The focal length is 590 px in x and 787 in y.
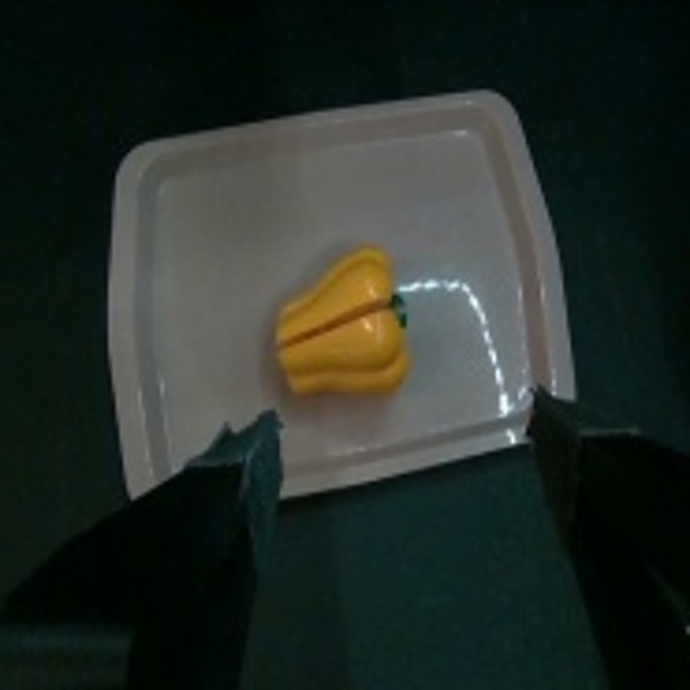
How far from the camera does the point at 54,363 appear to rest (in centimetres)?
29.6

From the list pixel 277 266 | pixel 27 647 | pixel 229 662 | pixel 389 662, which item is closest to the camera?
pixel 27 647

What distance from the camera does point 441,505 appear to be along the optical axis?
0.279 metres

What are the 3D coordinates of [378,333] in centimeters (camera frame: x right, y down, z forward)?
(1.5, -0.4, 25.9)

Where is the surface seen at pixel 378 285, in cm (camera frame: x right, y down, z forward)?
(1.5, -2.0, 26.5)

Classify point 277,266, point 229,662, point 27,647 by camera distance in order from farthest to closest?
point 277,266 → point 229,662 → point 27,647

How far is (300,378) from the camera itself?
0.274m

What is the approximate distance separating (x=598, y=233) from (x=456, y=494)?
0.457 feet

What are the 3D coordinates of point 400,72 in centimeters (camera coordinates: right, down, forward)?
(3.3, -12.0, 34.5)

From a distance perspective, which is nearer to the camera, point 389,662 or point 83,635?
point 83,635

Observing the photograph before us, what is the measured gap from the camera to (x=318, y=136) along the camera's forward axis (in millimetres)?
325

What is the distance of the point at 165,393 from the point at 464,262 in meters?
0.160

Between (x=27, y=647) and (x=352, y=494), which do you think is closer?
(x=27, y=647)

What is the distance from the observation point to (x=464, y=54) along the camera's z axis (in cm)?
35.0

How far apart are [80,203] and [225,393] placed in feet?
0.379

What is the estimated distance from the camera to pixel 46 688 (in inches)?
2.80

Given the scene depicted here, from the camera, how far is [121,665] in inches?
2.78

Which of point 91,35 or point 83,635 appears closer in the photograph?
point 83,635

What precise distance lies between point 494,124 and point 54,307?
24.4cm

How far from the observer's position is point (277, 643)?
26.2 cm

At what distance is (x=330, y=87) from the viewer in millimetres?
342

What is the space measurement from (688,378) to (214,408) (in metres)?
0.245

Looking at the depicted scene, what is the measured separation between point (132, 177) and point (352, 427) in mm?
149
